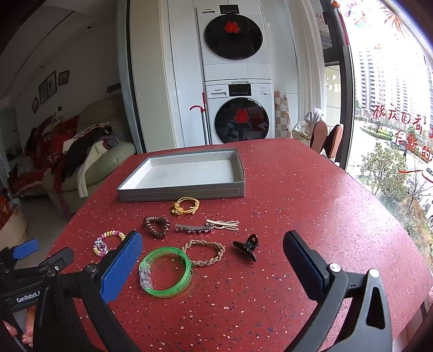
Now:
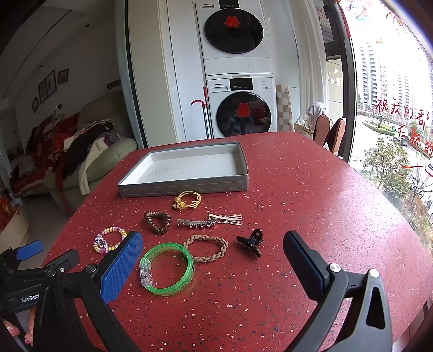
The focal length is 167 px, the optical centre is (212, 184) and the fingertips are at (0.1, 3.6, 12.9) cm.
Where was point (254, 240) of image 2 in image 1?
[250, 245]
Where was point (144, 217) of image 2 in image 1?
[144, 221]
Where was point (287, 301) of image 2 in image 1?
[282, 304]
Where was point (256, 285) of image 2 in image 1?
[252, 288]
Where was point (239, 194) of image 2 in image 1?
[236, 200]
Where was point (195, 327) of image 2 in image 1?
[193, 328]
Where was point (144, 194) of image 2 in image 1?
[144, 198]
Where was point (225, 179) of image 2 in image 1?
[222, 186]
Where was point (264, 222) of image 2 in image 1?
[260, 228]
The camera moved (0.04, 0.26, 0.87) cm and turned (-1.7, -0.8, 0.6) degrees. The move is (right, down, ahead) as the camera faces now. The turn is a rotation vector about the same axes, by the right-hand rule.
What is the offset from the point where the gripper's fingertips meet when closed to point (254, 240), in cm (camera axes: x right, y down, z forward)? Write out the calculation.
In image 1: (250, 245)
Lens distortion: small
With the camera's turn undone = (250, 245) rotated by (1.7, 0.8, -0.6) degrees = (253, 239)
Shift in x = 253 − 254 = -1 px, too small to triangulate
Depth by eye ≈ 20.0 cm
Right of the camera ≈ 5.5 cm
Down from the camera ≈ 7.1 cm
From the fingertips = (right, down, depth) − fingertips = (5.5, 7.1, 20.0) − (0.1, 3.6, 12.9) = (5.4, 3.5, 7.1) cm
Would the fingertips close on that exact spot? no
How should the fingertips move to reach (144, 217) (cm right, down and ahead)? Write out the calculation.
In image 1: (144, 221)
Lens distortion: small
With the camera's turn undone = (144, 221) rotated by (1.7, 0.8, -0.6) degrees = (147, 216)
Shift in x = 147 − 144 = 3 px, too small to triangulate
Depth by eye ≈ 26.4 cm
Right of the camera ≈ -11.4 cm
Down from the camera ≈ 5.5 cm
From the fingertips = (right, down, depth) − fingertips = (-11.4, 5.5, 26.4) − (0.1, 3.6, 12.9) = (-11.5, 1.9, 13.5) cm
Would the fingertips close on that exact spot? no
